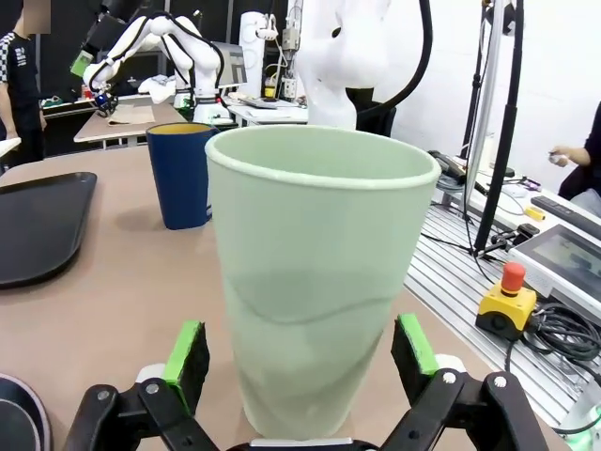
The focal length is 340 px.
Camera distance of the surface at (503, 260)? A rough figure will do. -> about 0.64 metres
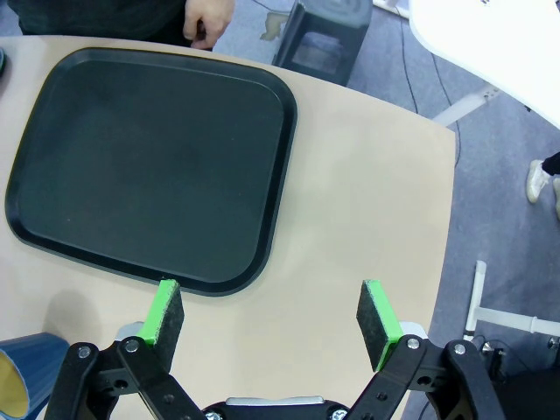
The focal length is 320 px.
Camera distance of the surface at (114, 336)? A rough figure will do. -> about 0.31 metres
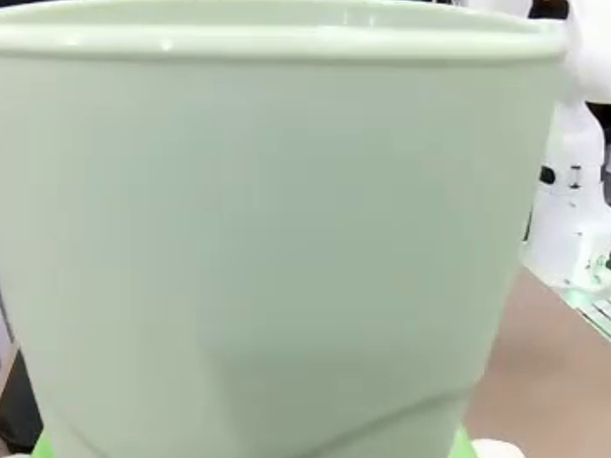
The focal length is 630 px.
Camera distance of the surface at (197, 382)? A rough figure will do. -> about 0.07 metres
